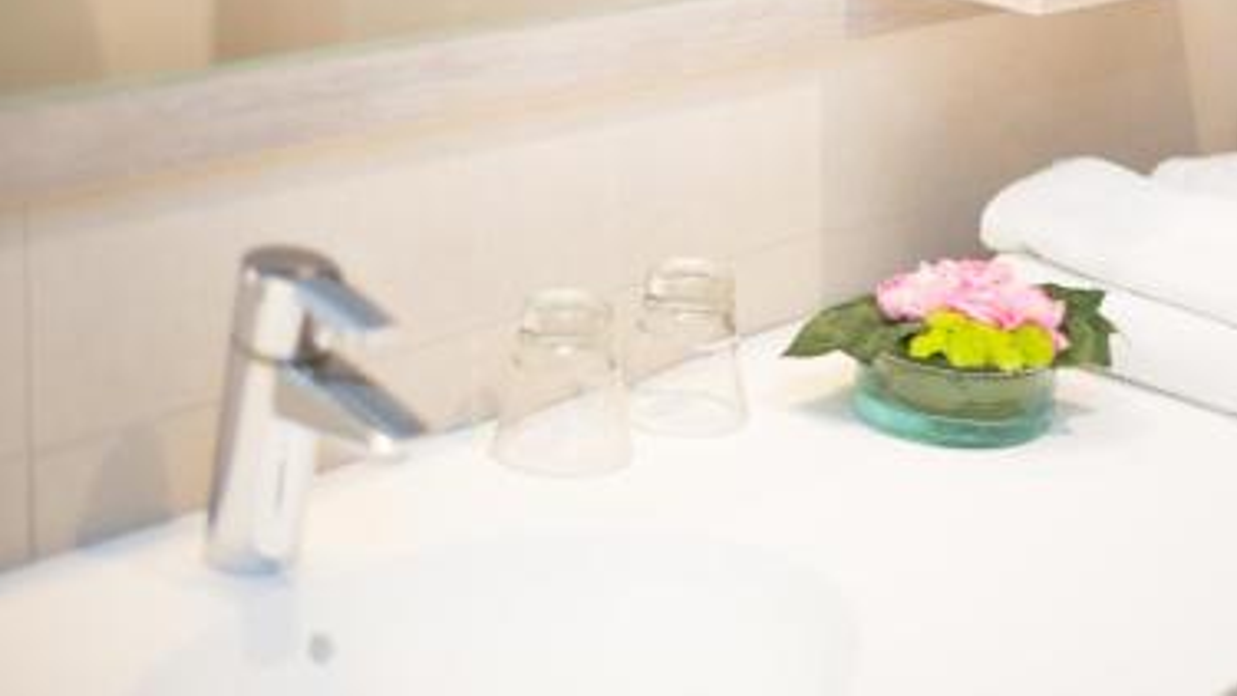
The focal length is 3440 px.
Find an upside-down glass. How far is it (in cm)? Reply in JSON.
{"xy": [562, 390], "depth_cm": 174.1}
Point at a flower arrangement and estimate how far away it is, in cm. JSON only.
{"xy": [964, 321], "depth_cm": 178.2}
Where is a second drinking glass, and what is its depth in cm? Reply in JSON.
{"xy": [687, 351], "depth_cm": 179.3}
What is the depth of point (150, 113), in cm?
155.5
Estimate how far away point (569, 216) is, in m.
1.784
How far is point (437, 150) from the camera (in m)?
1.709
